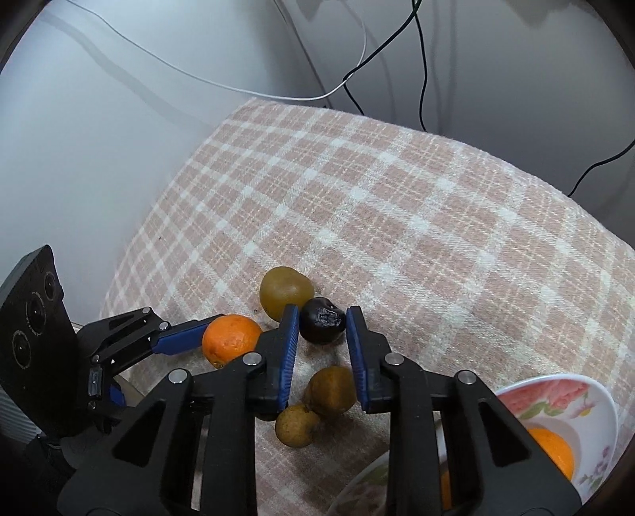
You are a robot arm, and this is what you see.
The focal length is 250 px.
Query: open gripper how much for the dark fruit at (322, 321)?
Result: 1 in
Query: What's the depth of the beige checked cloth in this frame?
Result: 5 in
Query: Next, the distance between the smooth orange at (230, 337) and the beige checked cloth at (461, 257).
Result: 5 in
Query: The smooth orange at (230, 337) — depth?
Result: 5 in
